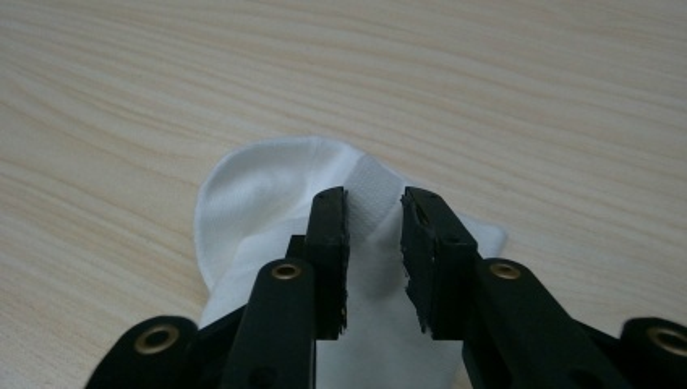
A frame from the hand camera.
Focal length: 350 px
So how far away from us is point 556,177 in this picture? About 5.7 in
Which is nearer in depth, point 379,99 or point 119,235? Point 119,235
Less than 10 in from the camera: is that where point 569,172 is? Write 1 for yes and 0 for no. 1
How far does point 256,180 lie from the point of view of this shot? About 4.2 in
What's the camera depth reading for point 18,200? About 5.7 in
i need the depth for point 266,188 About 4.2 in
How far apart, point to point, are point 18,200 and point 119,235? About 2.0 in
